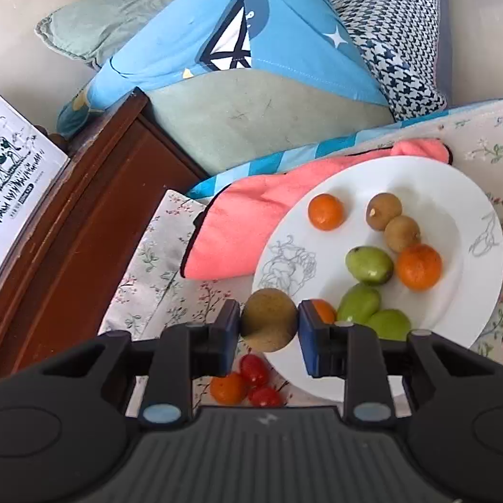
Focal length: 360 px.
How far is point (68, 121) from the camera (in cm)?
62.8
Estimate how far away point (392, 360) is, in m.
0.09
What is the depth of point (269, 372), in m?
0.27
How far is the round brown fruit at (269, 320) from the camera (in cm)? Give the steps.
True size ~ 2.5 cm
Edge pixels: (269, 288), (269, 352)
Size in the image = 352 - 288 = 64 px
Distance = focal length * true size / size in the image = 360 * 2.5 / 64 = 14.1 cm
